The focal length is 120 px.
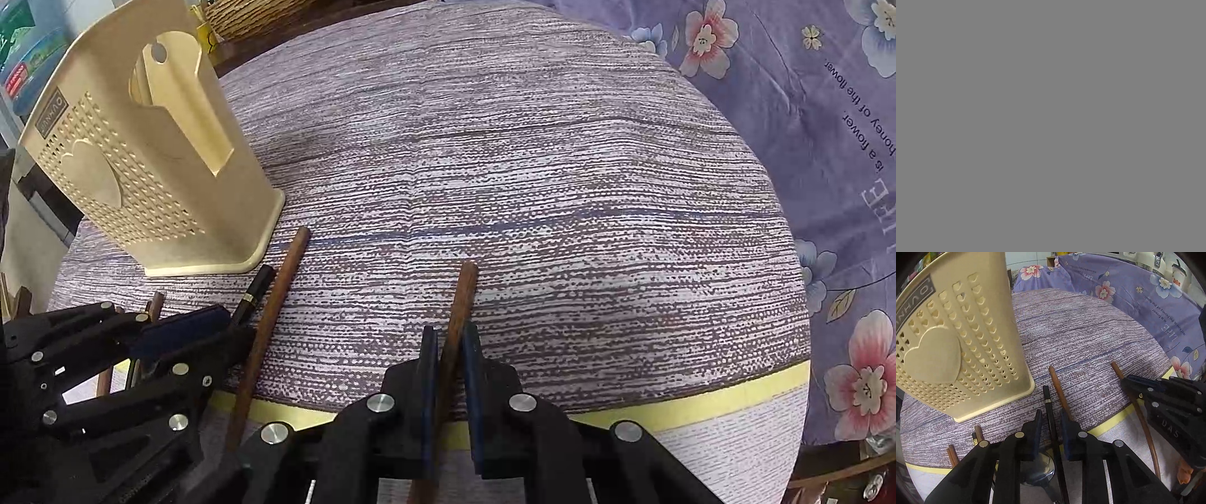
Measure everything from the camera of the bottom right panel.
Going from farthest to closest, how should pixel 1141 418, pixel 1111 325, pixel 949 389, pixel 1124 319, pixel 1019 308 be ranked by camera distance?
pixel 1019 308
pixel 1124 319
pixel 1111 325
pixel 1141 418
pixel 949 389

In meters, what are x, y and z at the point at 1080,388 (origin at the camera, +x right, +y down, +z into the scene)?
(0.037, 0.007, 0.144)

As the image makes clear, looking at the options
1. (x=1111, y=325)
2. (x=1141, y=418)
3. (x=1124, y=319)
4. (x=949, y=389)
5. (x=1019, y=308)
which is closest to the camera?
(x=949, y=389)

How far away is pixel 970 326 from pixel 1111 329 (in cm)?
24.0

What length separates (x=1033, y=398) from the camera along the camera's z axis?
0.462 feet

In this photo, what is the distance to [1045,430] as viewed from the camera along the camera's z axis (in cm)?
12.1

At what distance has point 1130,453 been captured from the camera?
0.051m

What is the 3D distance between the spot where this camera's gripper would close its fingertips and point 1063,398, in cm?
2.2

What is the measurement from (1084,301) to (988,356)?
1.120 feet

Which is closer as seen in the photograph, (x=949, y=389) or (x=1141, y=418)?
(x=949, y=389)

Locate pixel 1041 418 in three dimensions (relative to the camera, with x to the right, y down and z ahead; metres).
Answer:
(-0.010, 0.034, 0.109)

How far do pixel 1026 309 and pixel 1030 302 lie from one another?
0.047m

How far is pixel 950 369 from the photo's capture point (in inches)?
2.53

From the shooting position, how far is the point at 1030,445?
0.071 metres

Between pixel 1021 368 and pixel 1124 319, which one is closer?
pixel 1021 368

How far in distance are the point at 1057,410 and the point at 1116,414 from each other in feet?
0.237

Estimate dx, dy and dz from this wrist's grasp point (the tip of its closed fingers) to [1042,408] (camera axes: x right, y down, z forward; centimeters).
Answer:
(-1.0, -0.5, 0.3)

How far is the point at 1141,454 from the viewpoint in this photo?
0.091 metres

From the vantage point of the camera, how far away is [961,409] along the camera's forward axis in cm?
11.1

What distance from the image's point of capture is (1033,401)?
139 millimetres

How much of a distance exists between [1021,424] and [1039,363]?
0.087 metres

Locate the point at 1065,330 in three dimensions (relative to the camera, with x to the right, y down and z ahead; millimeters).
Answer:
(26, -95, 205)

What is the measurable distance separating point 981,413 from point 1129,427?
0.185 meters

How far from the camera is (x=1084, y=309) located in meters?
0.255

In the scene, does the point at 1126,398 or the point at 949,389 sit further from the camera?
the point at 1126,398

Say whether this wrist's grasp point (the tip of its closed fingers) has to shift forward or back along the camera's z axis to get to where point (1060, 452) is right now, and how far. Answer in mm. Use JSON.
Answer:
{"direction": "back", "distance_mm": 24}

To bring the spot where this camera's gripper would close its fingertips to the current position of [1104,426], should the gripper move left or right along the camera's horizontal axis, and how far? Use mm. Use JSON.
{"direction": "right", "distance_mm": 60}
